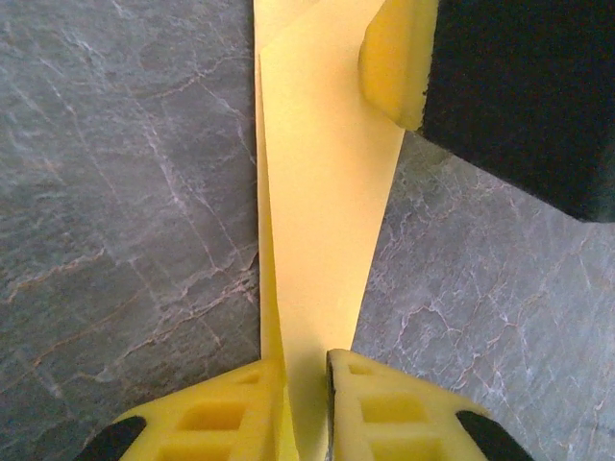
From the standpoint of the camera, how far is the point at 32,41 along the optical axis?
0.070 m

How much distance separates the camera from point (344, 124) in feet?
0.359

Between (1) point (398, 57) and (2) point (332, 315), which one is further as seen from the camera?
(2) point (332, 315)

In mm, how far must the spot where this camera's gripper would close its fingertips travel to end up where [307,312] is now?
15

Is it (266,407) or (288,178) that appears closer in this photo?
(266,407)

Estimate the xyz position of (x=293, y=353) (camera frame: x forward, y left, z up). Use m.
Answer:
(0.096, 0.002, -0.031)

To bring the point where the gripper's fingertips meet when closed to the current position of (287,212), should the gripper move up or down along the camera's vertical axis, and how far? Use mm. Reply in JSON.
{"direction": "up", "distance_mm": 40}

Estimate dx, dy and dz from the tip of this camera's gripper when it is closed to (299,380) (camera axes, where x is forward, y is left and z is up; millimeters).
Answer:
(3, 2, -4)

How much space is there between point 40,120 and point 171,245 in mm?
34

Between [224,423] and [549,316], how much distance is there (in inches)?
6.81

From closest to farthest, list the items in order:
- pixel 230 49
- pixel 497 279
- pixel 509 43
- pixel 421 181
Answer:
pixel 509 43
pixel 230 49
pixel 421 181
pixel 497 279

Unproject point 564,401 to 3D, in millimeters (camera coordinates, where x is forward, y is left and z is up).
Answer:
(186, -130, -85)

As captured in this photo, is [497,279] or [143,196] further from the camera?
[497,279]

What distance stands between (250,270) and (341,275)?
1.11 inches

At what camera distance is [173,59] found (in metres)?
0.084

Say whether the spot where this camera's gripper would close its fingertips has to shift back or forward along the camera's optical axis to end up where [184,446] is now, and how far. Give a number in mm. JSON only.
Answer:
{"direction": "back", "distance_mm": 34}

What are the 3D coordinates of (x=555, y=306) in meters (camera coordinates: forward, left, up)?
(0.186, -0.125, -0.037)

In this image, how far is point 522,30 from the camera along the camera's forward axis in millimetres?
61

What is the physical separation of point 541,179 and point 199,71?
7.5cm

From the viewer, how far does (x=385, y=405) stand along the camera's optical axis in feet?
0.233

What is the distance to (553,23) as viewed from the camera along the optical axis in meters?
0.058

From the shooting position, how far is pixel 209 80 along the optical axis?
0.293ft

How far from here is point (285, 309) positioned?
96 mm

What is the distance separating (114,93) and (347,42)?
0.220 ft

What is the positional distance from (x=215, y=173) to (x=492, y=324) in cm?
12.7

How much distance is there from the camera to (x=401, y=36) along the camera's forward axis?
78mm

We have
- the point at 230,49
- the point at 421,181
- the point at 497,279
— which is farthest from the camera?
the point at 497,279
